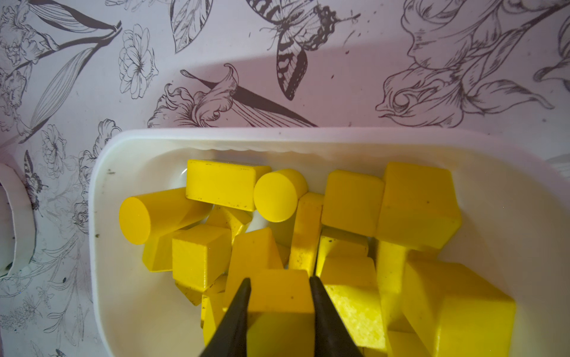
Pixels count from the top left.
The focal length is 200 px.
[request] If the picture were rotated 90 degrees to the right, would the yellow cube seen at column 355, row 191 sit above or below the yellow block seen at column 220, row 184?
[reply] below
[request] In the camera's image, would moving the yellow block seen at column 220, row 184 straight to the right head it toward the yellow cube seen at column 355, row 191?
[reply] yes
